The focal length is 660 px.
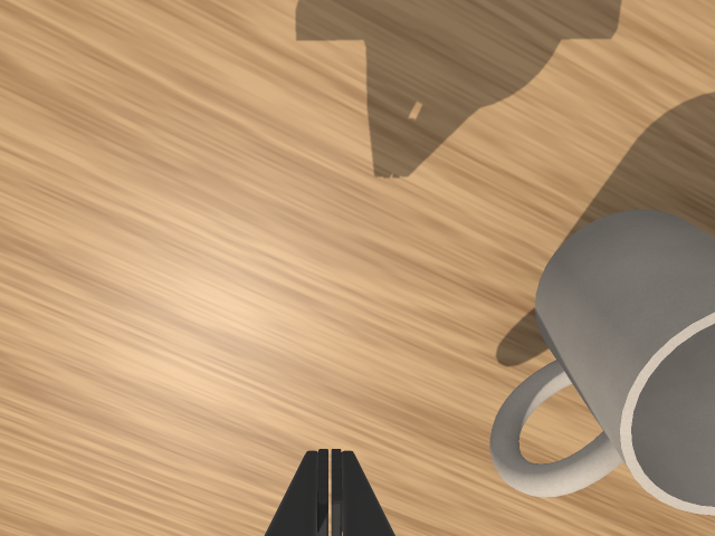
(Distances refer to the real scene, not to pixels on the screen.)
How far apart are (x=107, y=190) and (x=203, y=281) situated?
4.7 centimetres

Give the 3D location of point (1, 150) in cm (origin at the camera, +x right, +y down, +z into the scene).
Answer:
(-12.2, -4.0, 22.2)

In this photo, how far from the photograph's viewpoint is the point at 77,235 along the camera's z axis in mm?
235

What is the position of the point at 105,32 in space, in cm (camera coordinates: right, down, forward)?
(-8.1, -7.6, 21.0)

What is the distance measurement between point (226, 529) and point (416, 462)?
0.09 m

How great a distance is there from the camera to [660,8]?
217 mm

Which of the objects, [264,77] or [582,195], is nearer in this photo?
[264,77]

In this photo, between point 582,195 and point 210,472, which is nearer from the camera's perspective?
point 582,195

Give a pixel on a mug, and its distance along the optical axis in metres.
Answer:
[698,398], 0.238 metres

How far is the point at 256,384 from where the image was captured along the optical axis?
10.28 inches

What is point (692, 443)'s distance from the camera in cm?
22.1

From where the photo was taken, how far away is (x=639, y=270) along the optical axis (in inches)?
7.97

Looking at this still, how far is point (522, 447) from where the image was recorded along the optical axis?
0.913 feet

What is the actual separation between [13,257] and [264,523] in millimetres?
151

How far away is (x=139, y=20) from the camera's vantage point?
210 millimetres

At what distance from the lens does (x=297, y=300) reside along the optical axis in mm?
249

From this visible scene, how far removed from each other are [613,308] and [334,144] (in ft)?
0.34
